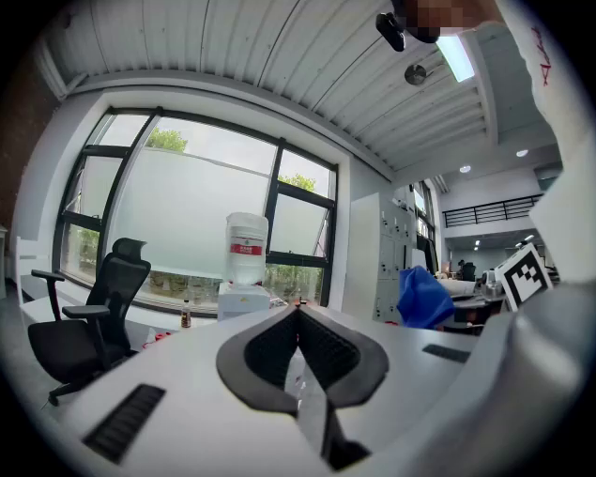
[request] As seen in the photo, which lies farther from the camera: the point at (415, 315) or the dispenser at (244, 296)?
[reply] The dispenser at (244, 296) is farther.
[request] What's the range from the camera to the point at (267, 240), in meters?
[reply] The point at (267, 240) sits about 1.493 meters away.
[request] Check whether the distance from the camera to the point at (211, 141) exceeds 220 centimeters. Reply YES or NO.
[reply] NO.
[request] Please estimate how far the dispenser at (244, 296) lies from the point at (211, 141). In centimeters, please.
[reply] ~172.1 centimeters
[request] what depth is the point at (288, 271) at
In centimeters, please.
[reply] Estimated at 167.2 centimeters.
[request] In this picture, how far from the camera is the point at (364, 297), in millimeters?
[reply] 1285 millimeters from the camera.
